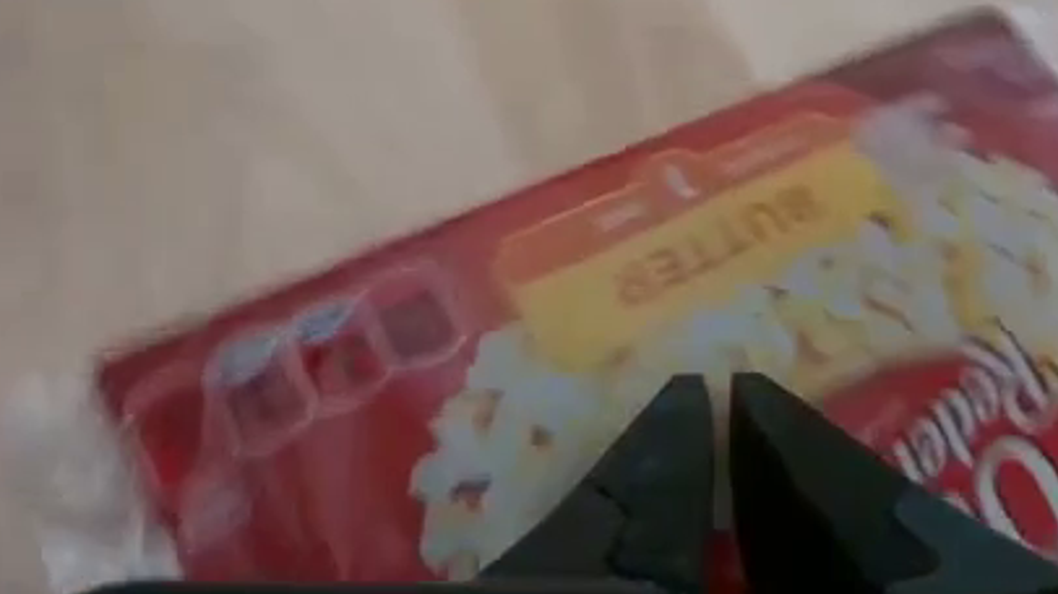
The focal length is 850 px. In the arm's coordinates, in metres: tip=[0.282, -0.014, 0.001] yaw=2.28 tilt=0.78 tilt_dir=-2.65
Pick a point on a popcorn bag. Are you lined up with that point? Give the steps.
Popcorn bag: pixel (757, 334)
Where the gripper would land if it went straight down: (677, 435)
Offset right in the image ≈ 0.007 m
Offset up in the image ≈ 0.010 m
Image right, in the arm's axes = (cos(yaw), sin(yaw)) = (cos(2.28), sin(2.28)) = (-0.651, 0.759)
Image up, in the arm's axes = (-sin(yaw), cos(yaw)) = (-0.759, -0.651)
Move = offset right × image right + offset up × image up = 0.007 × (-0.651, 0.759) + 0.010 × (-0.759, -0.651) = (-0.012, -0.001) m
New position = tip + move = (0.282, -0.014) + (-0.012, -0.001) = (0.270, -0.015) m
Distance to move = √((-0.012)² + (-0.001)²) = 0.012 m
Lined up (within 0.02 m)? 0.012 < 0.02, so yes
